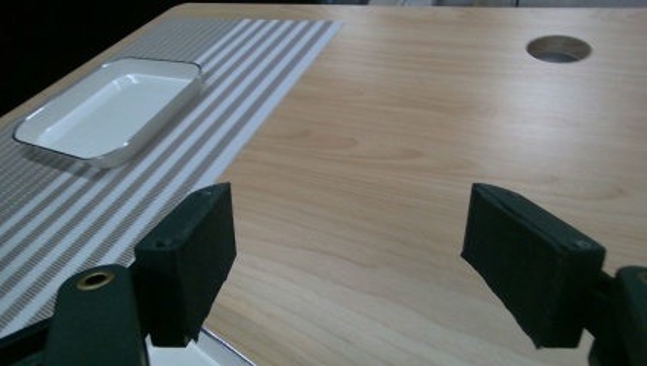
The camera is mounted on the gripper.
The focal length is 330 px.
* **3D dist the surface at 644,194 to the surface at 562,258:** 188 mm
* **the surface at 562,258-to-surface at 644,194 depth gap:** 126 mm
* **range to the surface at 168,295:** 66 mm
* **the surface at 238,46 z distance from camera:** 403 mm
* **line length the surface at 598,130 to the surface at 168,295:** 278 mm
